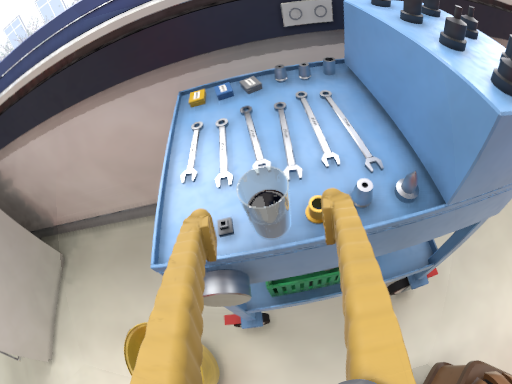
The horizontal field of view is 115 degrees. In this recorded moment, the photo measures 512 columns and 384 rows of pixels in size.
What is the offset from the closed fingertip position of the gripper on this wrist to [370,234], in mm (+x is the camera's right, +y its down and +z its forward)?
(155, 35, 108)

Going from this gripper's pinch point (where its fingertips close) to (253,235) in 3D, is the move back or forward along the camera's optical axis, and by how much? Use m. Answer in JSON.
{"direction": "forward", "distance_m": 0.135}

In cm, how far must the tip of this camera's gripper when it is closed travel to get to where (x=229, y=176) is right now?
21.7

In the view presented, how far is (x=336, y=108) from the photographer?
0.495 m

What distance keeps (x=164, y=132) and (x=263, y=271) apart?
0.829m

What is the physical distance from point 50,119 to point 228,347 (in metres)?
1.274

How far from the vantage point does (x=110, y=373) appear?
0.916 meters

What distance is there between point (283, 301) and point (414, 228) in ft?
1.657

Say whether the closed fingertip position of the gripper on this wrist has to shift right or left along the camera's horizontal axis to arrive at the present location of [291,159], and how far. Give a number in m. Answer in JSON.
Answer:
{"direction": "right", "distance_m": 0.050}

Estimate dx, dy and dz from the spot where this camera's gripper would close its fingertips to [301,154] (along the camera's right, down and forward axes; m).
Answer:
(0.070, -0.093, 0.211)

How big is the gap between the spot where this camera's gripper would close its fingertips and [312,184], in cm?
19.0

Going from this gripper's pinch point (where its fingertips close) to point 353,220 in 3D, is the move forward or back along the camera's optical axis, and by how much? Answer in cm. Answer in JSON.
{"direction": "back", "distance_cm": 7.3}

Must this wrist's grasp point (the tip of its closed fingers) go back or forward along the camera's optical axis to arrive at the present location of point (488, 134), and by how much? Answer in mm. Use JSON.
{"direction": "back", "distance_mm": 34}

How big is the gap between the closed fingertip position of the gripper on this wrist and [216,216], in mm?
182

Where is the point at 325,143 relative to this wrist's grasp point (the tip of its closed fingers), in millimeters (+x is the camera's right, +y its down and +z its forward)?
(114, -114, 209)

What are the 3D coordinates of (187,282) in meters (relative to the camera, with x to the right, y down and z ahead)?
(-0.035, 0.047, 0.122)

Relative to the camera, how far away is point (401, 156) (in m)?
0.400

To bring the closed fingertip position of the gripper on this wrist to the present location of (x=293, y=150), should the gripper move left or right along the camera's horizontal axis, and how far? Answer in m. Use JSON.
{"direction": "right", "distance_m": 0.057}

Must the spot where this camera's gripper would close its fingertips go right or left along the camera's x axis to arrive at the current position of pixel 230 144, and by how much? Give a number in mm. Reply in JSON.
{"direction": "left", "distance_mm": 61}

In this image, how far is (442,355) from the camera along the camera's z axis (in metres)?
0.727
